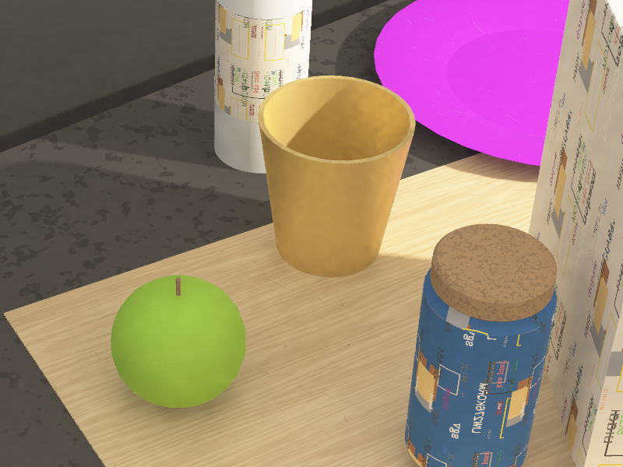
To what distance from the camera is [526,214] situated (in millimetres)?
943

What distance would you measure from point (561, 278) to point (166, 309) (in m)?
0.212

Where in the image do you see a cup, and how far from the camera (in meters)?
(329, 194), 0.834 meters

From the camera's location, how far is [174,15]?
45.17 inches

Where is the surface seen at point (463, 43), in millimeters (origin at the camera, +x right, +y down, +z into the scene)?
(113, -141, 1097)

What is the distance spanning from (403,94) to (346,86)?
0.457ft

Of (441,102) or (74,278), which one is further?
(441,102)

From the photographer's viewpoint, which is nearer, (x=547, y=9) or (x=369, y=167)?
(x=369, y=167)

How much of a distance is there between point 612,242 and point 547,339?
5.6 centimetres

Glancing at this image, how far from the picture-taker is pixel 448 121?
999mm

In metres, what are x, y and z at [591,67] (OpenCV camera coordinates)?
(0.138, -0.082, 0.732)

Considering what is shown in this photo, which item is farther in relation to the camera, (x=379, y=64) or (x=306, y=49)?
(x=379, y=64)

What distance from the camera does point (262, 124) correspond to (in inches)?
33.17

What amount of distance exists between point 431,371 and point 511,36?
455mm

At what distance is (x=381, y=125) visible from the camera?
88.6cm

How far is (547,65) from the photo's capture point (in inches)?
42.45

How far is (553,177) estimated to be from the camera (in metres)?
0.808

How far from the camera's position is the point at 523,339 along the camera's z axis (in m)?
0.692
